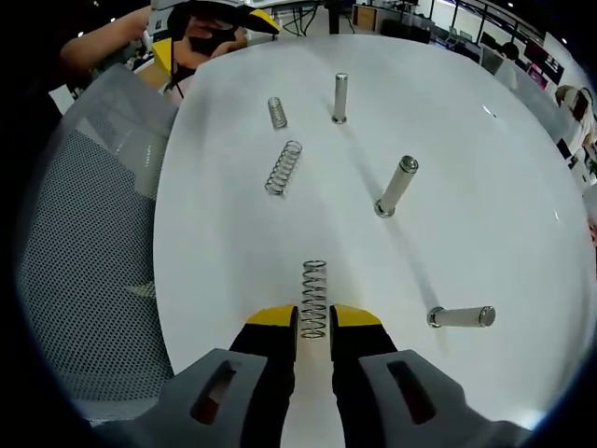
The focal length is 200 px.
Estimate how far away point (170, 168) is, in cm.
18.6
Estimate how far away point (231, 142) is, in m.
0.192
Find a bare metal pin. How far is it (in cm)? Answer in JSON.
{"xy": [407, 168], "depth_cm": 9.8}
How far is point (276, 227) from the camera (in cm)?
14.7
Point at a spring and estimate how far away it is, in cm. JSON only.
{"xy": [313, 313], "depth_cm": 11.9}
